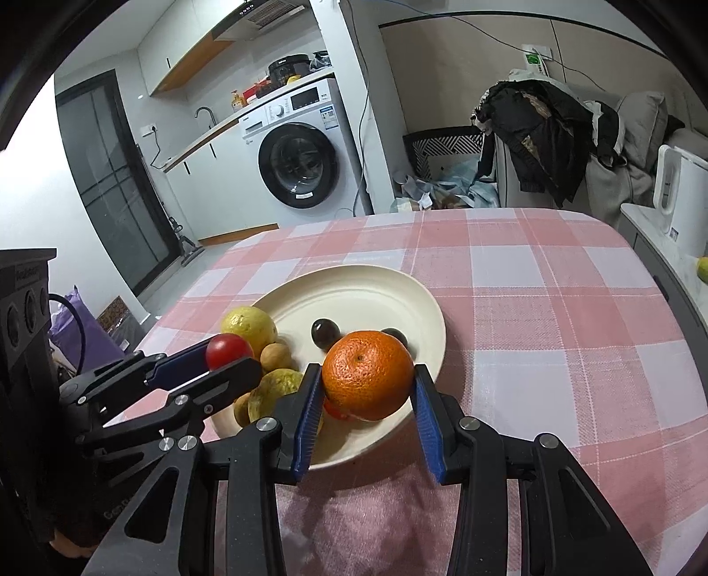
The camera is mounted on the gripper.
Between the point at (395,483) and the point at (194,190), the one more in the foreground is the point at (395,483).
Along the camera's viewing axis, the point at (328,500) is 5 inches out.
The estimated distance from the point at (395,483) to the point at (433,216) is 13 inches.
